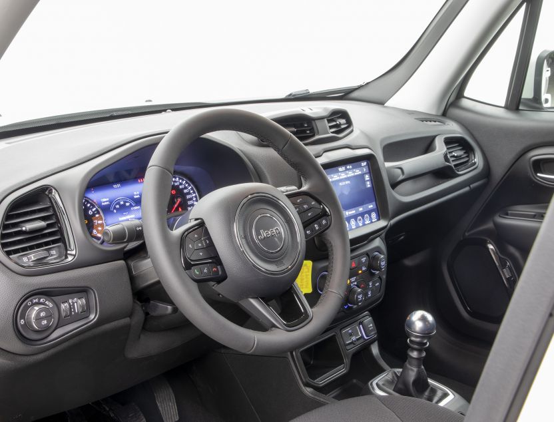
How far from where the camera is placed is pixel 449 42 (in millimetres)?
2291

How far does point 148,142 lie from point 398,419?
891mm

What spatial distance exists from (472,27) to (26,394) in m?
2.06

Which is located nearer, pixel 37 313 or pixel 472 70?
pixel 37 313

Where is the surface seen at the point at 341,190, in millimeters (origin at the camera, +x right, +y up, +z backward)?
(212, 68, -1773)

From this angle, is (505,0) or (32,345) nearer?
(32,345)

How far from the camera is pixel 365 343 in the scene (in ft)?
6.46

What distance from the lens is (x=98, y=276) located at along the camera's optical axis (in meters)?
1.29

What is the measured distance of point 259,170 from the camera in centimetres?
158

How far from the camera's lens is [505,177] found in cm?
235

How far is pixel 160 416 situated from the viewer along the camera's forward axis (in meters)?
2.00

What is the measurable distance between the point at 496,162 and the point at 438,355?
0.88m

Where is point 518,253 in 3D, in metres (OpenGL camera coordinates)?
(1.00, -0.18, -2.24)

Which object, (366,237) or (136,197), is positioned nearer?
(136,197)

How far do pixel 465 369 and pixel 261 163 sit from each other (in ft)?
4.43

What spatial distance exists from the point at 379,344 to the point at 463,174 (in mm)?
831

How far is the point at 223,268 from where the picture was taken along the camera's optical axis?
113 cm

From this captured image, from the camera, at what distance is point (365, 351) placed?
79.6 inches

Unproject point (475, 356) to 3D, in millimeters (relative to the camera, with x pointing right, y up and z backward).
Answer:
(836, -612, -2283)

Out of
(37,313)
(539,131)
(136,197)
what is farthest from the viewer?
(539,131)

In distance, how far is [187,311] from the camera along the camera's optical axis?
106cm

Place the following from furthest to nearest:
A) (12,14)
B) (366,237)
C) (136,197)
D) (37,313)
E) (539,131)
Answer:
1. (539,131)
2. (366,237)
3. (136,197)
4. (37,313)
5. (12,14)

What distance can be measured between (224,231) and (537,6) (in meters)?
1.80
